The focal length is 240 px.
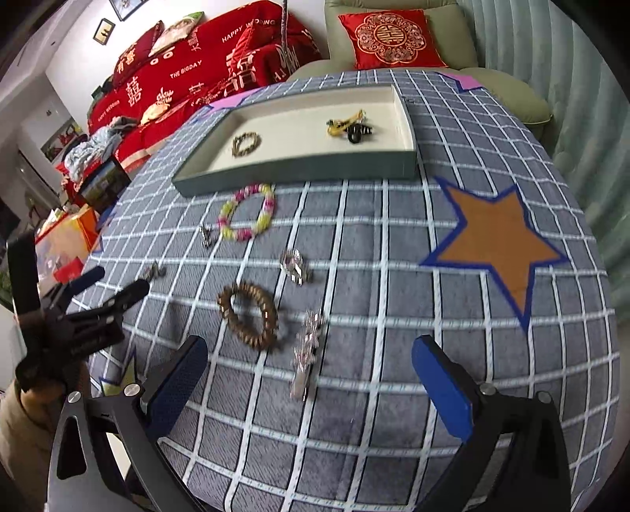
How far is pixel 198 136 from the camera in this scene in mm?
420

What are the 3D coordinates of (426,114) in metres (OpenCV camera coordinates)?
(0.173, -0.228, 0.271)

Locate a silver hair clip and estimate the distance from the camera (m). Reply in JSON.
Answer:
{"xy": [307, 355], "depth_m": 0.149}

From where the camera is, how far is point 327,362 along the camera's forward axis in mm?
149

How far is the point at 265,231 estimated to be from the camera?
0.721 ft

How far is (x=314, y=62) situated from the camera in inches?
28.06

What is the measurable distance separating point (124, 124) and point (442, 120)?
2.157 metres

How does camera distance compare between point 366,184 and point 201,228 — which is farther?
point 201,228

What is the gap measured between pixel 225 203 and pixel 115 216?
304 mm

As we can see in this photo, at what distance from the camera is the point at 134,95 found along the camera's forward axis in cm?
127.5

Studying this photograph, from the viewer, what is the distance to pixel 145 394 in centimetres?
6.2

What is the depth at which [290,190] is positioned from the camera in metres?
0.240

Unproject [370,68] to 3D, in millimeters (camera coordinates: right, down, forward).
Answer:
(265, -856, 742)

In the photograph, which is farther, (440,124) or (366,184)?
(440,124)

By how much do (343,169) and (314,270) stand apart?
0.104 metres

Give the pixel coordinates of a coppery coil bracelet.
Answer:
[248, 315]

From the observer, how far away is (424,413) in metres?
0.117

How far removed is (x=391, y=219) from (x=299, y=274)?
90 millimetres
